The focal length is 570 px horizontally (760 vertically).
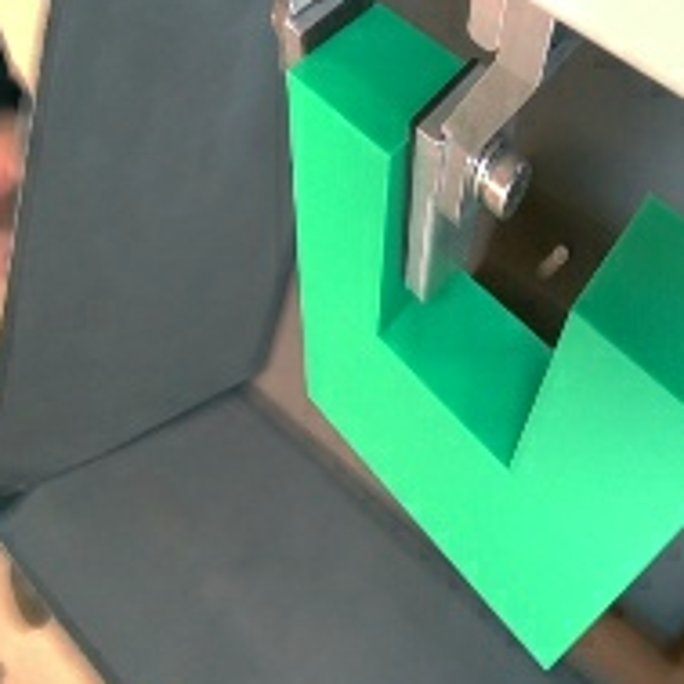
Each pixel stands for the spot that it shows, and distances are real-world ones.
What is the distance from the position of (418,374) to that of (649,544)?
57mm

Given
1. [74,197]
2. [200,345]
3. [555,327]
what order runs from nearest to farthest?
[555,327] < [74,197] < [200,345]

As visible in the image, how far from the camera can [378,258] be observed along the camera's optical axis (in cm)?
12.7

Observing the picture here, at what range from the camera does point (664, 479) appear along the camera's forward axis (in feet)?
0.310

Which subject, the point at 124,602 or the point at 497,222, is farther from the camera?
the point at 124,602

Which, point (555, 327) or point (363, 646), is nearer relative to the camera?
point (555, 327)

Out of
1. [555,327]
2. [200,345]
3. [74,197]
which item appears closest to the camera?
[555,327]

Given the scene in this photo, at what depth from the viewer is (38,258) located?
0.434m

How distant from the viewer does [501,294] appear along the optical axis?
402mm

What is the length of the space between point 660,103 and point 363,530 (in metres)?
0.315

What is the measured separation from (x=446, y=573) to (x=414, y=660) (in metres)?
0.056

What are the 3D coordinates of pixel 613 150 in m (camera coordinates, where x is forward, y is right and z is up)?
(0.365, 0.179, 0.095)

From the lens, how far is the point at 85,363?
1.544 ft

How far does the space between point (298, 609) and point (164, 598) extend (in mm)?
108

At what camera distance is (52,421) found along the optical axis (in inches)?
18.90

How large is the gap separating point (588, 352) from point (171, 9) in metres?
0.390

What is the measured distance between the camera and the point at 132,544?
0.472 metres

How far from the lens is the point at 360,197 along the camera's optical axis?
12.2 cm

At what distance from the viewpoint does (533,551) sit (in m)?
0.133

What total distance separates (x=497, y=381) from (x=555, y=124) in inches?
11.39

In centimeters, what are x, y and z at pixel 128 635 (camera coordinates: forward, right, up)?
(44.2, -16.6, -17.1)

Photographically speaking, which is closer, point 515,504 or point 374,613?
point 515,504

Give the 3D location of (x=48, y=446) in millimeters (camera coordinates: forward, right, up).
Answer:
(486, -251, -67)
